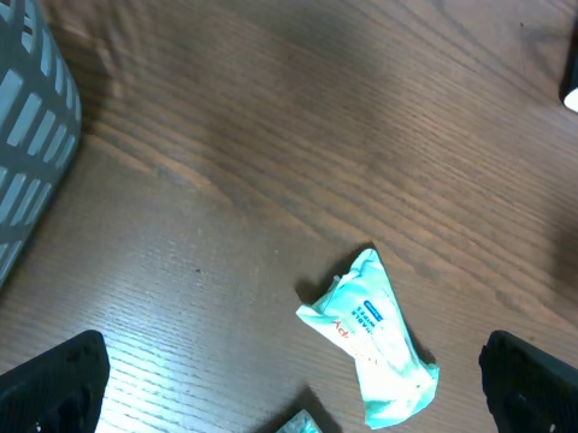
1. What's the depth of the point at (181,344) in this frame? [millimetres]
I'd estimate 283 mm.
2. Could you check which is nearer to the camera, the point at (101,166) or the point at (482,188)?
The point at (101,166) is closer.
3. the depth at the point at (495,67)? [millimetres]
The point at (495,67) sits about 354 mm away.
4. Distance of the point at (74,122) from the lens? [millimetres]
About 222 mm.
